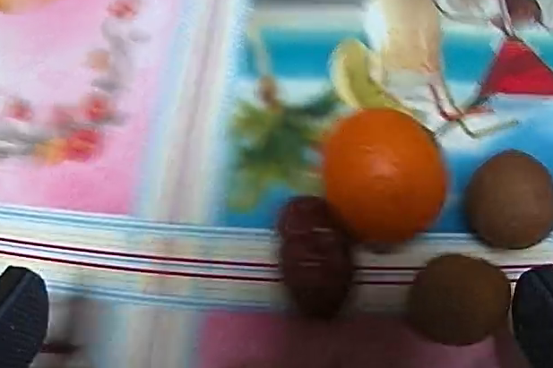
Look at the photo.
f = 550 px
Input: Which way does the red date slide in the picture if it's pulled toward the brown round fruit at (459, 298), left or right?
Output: right
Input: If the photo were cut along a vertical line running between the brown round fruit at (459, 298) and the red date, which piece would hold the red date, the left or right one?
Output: left
